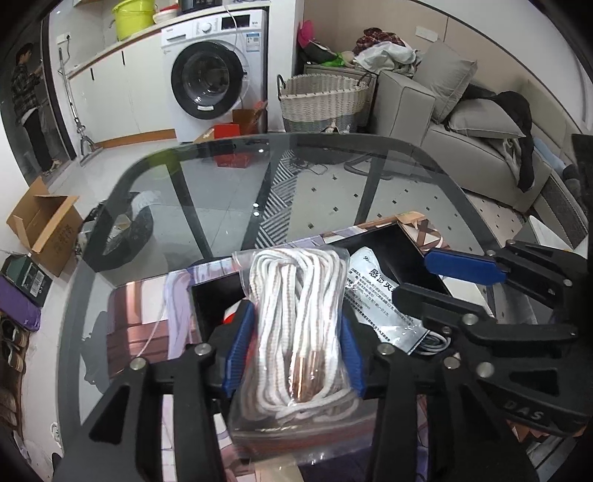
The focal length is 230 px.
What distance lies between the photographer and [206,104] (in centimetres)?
100.1

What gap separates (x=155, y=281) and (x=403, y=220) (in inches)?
12.67

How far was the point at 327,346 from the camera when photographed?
97 millimetres

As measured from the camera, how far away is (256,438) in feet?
0.272

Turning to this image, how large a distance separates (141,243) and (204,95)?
113.4 cm

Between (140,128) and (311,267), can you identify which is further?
(140,128)

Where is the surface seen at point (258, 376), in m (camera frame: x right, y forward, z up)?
(-0.017, 0.090, -0.058)

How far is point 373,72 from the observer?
1012mm

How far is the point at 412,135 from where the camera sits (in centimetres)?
91.2

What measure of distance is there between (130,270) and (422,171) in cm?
59.1

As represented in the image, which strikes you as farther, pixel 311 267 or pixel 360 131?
pixel 360 131

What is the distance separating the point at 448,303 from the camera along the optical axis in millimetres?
90

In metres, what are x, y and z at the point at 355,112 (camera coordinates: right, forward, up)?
(0.298, 0.957, 0.663)

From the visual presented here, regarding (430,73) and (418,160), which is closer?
(418,160)

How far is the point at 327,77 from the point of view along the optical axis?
1.008 m

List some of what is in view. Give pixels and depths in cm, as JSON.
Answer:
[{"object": "sofa", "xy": [463, 148], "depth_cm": 87.8}, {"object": "black box", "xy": [404, 252], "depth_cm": 17.8}]

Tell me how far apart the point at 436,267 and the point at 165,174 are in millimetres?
488

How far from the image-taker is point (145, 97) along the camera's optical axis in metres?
1.047
